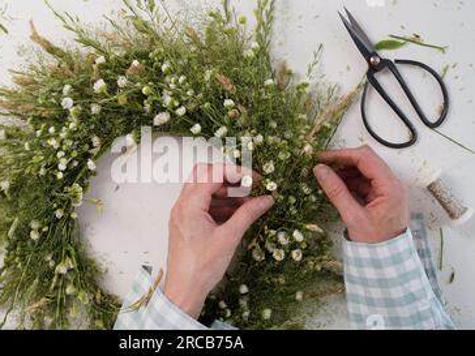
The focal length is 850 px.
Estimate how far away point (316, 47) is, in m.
1.03
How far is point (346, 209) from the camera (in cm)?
93.1
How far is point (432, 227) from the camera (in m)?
1.01
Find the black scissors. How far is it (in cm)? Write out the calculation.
Location: (376, 85)
Endpoints: (341, 13), (431, 128)
Size in pixels = √((431 - 341)² + (128 - 13)²) = 146 px
Physical size ≈ 17.0 cm
Depth = focal length · physical size / size in pixels = 850 · 17.0 / 146 = 99.0 cm
